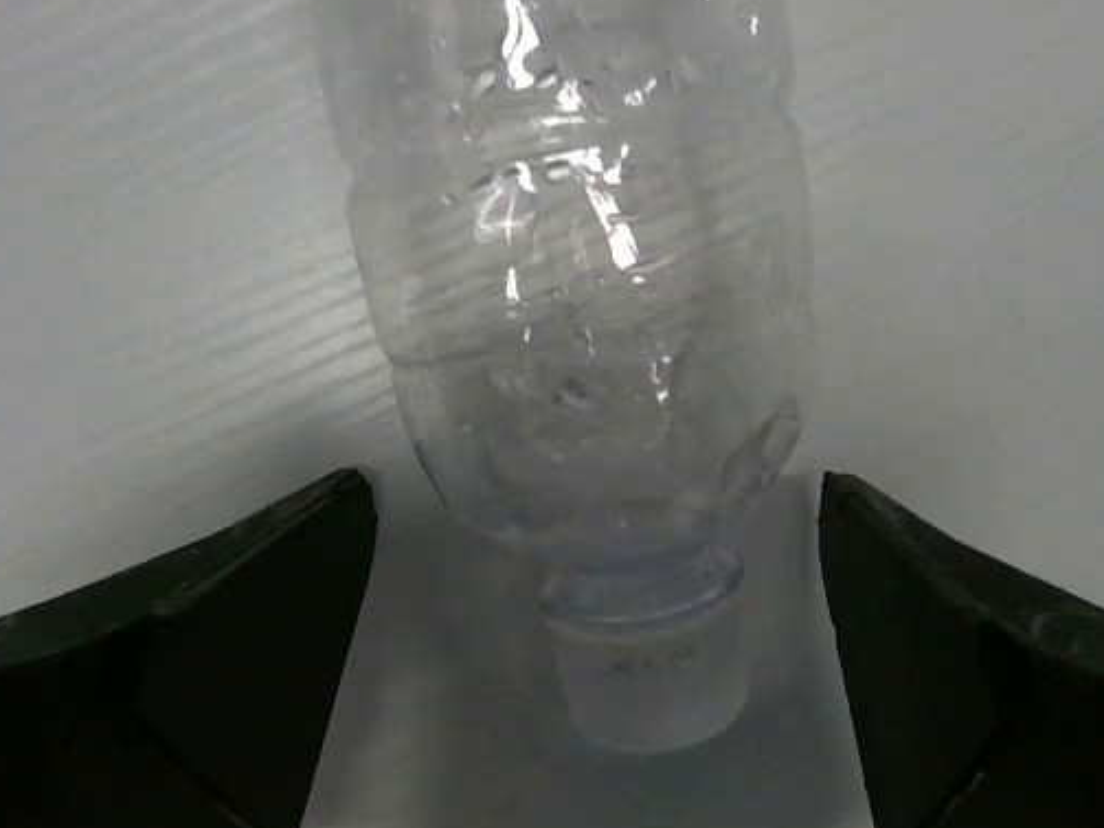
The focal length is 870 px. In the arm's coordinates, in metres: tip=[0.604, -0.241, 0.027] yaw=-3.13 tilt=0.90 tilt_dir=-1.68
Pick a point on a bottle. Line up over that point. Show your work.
Bottle: at (554, 36)
Where the gripper would land: (591, 491)
Error right in the picture ≈ -0.007 m
Error up in the picture ≈ 0.074 m
Picture right, in the arm's axes = (cos(yaw), sin(yaw)) = (cos(-3.13), sin(-3.13)) = (-1.000, -0.012)
Picture up, in the arm's axes = (-sin(yaw), cos(yaw)) = (0.012, -1.000)
Move = error right × picture right + error up × picture up = -0.007 × (-1.000, -0.012) + 0.074 × (0.012, -1.000) = (0.008, -0.074) m
Goal = tip + move = (0.604, -0.241) + (0.008, -0.074) = (0.612, -0.315) m
Length of the move = √(0.008² + (-0.074)²) = 0.074 m
Already lined up (within 0.02 m)? 0.074 ≥ 0.02, so no
